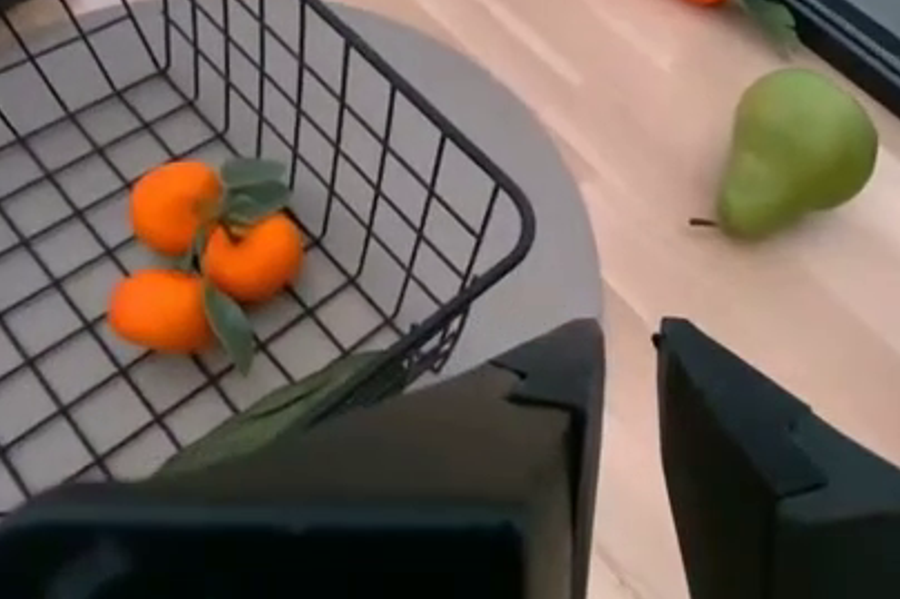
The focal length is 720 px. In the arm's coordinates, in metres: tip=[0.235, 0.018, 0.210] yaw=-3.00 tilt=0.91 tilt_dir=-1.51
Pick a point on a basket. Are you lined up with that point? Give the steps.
Basket: at (112, 81)
Where the gripper would land if it went straight down: (526, 553)
Error right in the image ≈ -0.242 m
Error up in the image ≈ 0.239 m
Image right, in the arm's axes = (cos(yaw), sin(yaw)) = (cos(-3.00), sin(-3.00)) = (-0.990, -0.141)
Image up, in the arm's axes = (-sin(yaw), cos(yaw)) = (0.141, -0.990)
Move = error right * image right + error up * image up = -0.242 * (-0.990, -0.141) + 0.239 * (0.141, -0.990) = (0.273, -0.202) m
New position = tip + move = (0.235, 0.018) + (0.273, -0.202) = (0.508, -0.184) m
Length of the move = sqrt(0.273^2 + (-0.202)^2) = 0.340 m
Lined up (within 0.02 m)? 0.340 >= 0.02, so no
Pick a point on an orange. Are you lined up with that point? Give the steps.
Orange: at (252, 259)
Where the gripper would land if it went straight down: (526, 553)
Error right in the image ≈ -0.132 m
Error up in the image ≈ 0.117 m
Image right, in the arm's axes = (cos(yaw), sin(yaw)) = (cos(-3.00), sin(-3.00)) = (-0.990, -0.141)
Image up, in the arm's axes = (-sin(yaw), cos(yaw)) = (0.141, -0.990)
Move = error right * image right + error up * image up = -0.132 * (-0.990, -0.141) + 0.117 * (0.141, -0.990) = (0.147, -0.097) m
New position = tip + move = (0.235, 0.018) + (0.147, -0.097) = (0.382, -0.079) m
Length of the move = sqrt(0.147^2 + (-0.097)^2) = 0.176 m
Lined up (within 0.02 m)? 0.176 >= 0.02, so no
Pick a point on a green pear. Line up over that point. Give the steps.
Green pear: at (800, 159)
Where the gripper would land if it went straight down: (526, 553)
Error right in the image ≈ 0.140 m
Error up in the image ≈ 0.190 m
Image right, in the arm's axes = (cos(yaw), sin(yaw)) = (cos(-3.00), sin(-3.00)) = (-0.990, -0.141)
Image up, in the arm's axes = (-sin(yaw), cos(yaw)) = (0.141, -0.990)
Move = error right * image right + error up * image up = 0.140 * (-0.990, -0.141) + 0.190 * (0.141, -0.990) = (-0.112, -0.208) m
New position = tip + move = (0.235, 0.018) + (-0.112, -0.208) = (0.123, -0.190) m
Length of the move = sqrt((-0.112)^2 + (-0.208)^2) = 0.236 m
Lined up before the move (within 0.02 m)? 0.236 >= 0.02, so no
